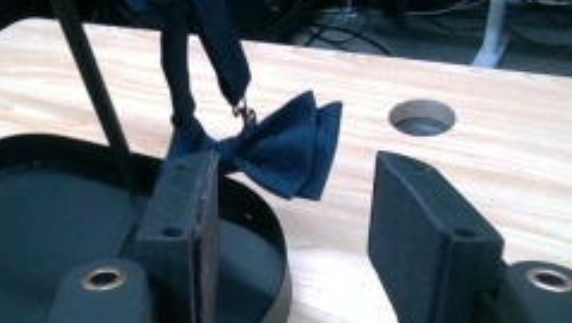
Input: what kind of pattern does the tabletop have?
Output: it has a light wood grain pattern with streaks running across it.
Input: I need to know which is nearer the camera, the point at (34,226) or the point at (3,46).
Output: The point at (34,226).
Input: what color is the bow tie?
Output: dark blue
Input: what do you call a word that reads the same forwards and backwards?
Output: it's called a palindrome, like "level".
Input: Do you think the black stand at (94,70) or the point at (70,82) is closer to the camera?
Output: The black stand at (94,70).
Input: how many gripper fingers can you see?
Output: two
